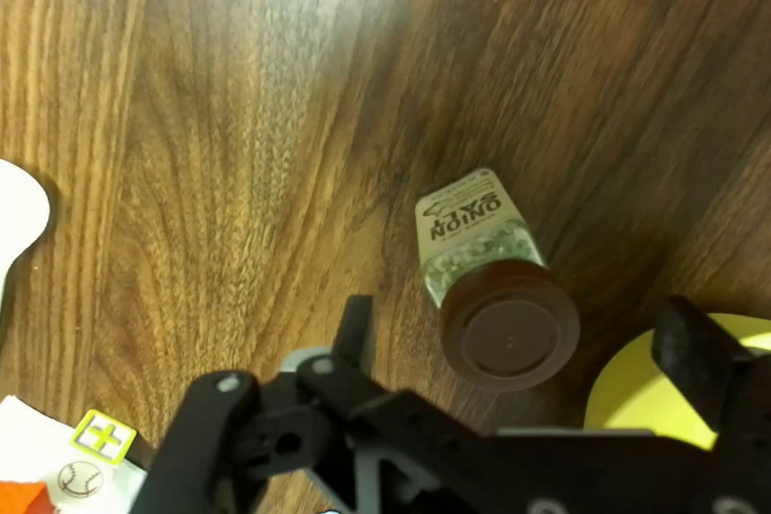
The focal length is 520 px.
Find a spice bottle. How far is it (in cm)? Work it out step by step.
Position in the image: (482, 220)
Opposite edges: (440, 311), (542, 258)
Span in pixels = √((542 − 440)² + (311 − 258)²) = 115 px
Physical span ≈ 3.8 cm
Distance from the camera = focal length × physical span ÷ span in pixels = 520 × 3.8 ÷ 115 = 17.2 cm
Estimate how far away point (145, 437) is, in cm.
31.5
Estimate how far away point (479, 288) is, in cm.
16.0
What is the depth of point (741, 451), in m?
0.082
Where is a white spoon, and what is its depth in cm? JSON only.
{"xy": [3, 214], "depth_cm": 24.4}
